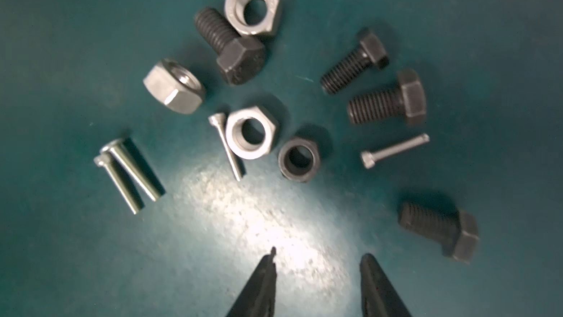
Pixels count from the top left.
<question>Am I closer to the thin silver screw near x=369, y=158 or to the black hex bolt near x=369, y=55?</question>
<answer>thin silver screw</answer>
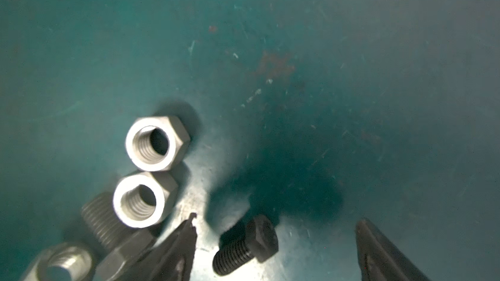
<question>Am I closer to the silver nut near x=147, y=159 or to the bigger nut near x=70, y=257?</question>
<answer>silver nut</answer>
